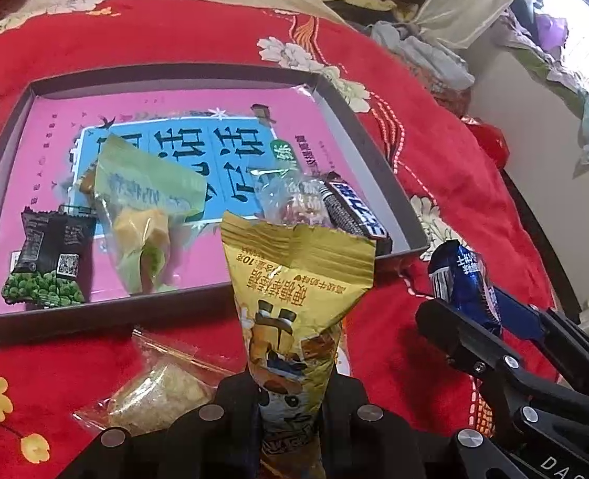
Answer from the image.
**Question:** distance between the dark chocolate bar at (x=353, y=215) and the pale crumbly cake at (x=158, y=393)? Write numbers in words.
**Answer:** One hundred sixty-five millimetres.

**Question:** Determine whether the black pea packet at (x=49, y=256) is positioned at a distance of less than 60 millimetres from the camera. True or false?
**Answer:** False.

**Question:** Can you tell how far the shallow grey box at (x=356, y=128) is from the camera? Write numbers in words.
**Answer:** Two hundred eighty-nine millimetres.

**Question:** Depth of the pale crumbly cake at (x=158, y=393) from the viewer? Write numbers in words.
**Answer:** One hundred twenty-five millimetres.

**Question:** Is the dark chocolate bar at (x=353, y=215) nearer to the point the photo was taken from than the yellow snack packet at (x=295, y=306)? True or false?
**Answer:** False.

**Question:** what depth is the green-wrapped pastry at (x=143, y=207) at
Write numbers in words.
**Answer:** One hundred sixty-nine millimetres.

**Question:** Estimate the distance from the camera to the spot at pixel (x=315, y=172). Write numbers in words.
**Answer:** Two hundred sixty-eight millimetres.

